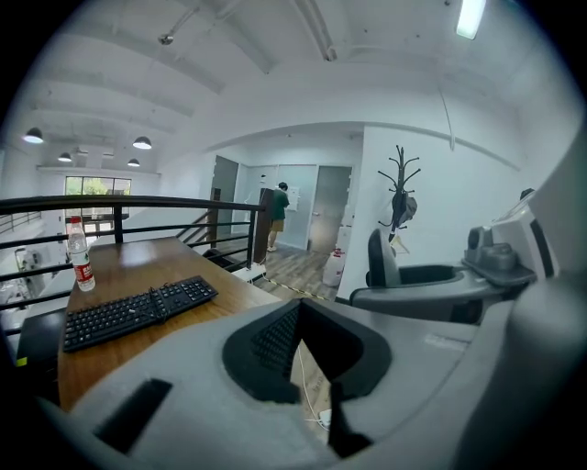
Input: Say the depth of the spot at 366,178.
Output: Around 1.33 meters.
Input: Work out how far the brown wooden table @ 230,292 is from the camera's viewpoint.
Output: Around 0.41 meters.
Input: I'm trying to figure out if the spot at 248,127 or the spot at 322,248 is closer to the camera. Which?
Output: The spot at 248,127.
Input: Compare the depth of the spot at 245,291 and the spot at 243,273. Which is farther?
Output: The spot at 243,273.
